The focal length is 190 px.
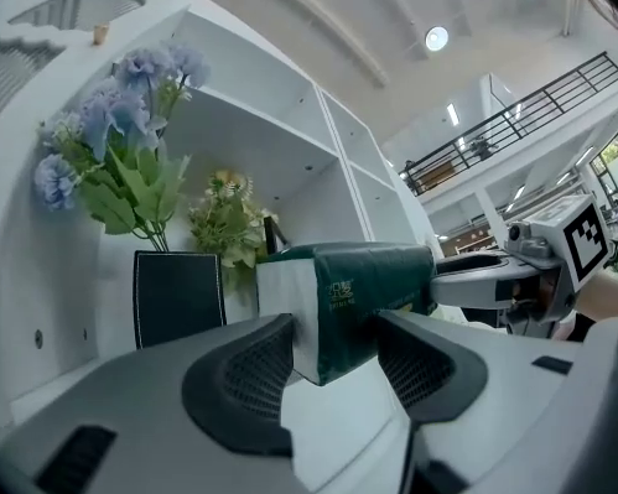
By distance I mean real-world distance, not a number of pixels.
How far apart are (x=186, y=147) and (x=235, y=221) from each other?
0.490 ft

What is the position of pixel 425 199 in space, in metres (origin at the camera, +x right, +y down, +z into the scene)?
(2.477, -0.974, 3.438)

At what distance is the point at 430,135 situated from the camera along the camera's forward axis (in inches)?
171.79

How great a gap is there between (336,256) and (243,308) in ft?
1.043

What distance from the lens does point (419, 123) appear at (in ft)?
13.940

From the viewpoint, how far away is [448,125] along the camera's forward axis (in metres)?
3.989

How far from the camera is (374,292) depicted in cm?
10.0

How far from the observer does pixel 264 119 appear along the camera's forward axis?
0.788ft

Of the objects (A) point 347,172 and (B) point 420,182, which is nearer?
(A) point 347,172

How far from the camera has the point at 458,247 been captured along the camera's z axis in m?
5.041

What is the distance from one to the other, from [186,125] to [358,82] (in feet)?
18.881

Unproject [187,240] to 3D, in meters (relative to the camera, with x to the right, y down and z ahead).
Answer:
(-0.228, -0.007, 0.327)

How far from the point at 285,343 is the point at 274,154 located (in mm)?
312

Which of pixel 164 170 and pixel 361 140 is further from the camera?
pixel 361 140

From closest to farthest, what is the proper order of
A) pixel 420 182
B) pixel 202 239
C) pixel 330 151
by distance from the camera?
pixel 202 239 < pixel 330 151 < pixel 420 182

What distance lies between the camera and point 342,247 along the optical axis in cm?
9.7

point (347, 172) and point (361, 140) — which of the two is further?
point (361, 140)

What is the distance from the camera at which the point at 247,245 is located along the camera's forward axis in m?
0.320

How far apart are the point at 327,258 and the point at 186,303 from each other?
0.159 metres

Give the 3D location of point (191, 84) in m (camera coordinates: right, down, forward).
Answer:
(-0.107, -0.134, 0.114)

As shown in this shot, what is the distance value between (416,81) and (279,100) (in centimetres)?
575.7

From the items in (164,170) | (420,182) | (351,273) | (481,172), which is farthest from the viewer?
(420,182)

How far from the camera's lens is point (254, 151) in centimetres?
29.7
